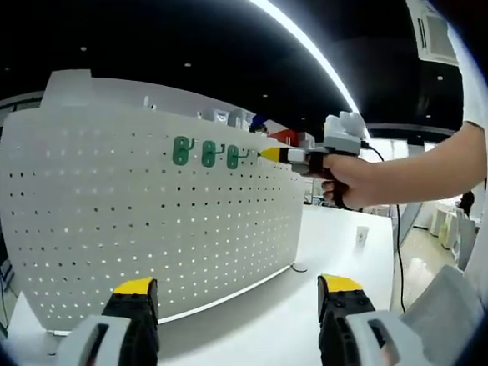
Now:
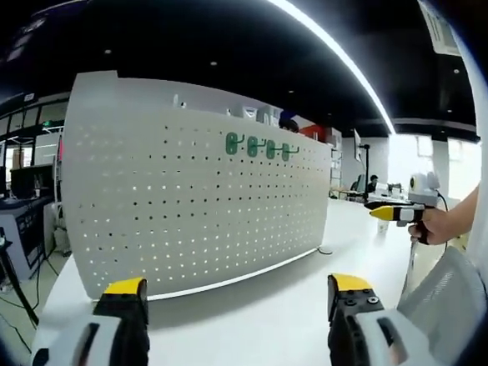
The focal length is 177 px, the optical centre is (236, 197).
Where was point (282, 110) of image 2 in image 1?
[255, 114]
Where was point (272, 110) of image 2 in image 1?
[244, 114]
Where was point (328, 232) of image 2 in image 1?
[302, 246]
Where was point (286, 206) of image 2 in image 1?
[253, 223]
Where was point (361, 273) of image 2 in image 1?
hidden
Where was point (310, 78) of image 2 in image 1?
[285, 82]
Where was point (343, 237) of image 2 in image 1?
[319, 248]
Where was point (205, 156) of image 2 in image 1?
[147, 167]
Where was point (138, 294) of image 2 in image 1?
on the gripper
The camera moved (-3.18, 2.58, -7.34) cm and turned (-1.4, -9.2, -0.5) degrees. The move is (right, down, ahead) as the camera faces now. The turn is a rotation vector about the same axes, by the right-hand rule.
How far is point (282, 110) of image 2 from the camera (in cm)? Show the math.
Match in image 1: (255, 114)
Lens distortion: too large to triangulate
Estimated depth ≈ 371.8 cm
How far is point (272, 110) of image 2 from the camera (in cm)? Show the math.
Match in image 1: (244, 114)
Lens distortion: too large to triangulate
Estimated depth ≈ 285.1 cm
